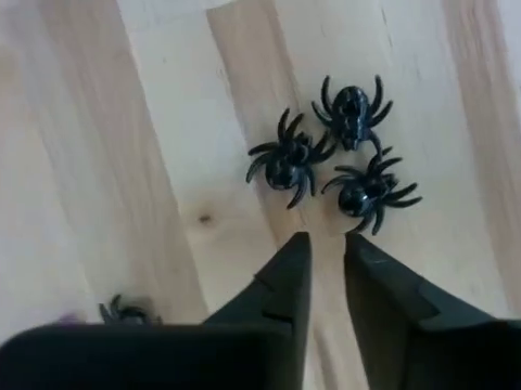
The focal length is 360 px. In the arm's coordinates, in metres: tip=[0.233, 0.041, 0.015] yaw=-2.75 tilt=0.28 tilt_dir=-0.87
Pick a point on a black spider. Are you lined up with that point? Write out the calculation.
Black spider: pixel (289, 157)
Where the gripper would land: (334, 238)
Offset right in the image ≈ -0.017 m
Offset up in the image ≈ 0.030 m
Image right, in the arm's axes = (cos(yaw), sin(yaw)) = (cos(-2.75), sin(-2.75)) = (-0.924, -0.382)
Image up, in the arm's axes = (-sin(yaw), cos(yaw)) = (0.382, -0.924)
Move = offset right × image right + offset up × image up = -0.017 × (-0.924, -0.382) + 0.030 × (0.382, -0.924) = (0.027, -0.021) m
Goal = tip + move = (0.233, 0.041) + (0.027, -0.021) = (0.260, 0.020) m
Distance to move = √(0.027² + (-0.021)²) = 0.034 m
Lined up (within 0.02 m)? 0.034 ≥ 0.02, so no
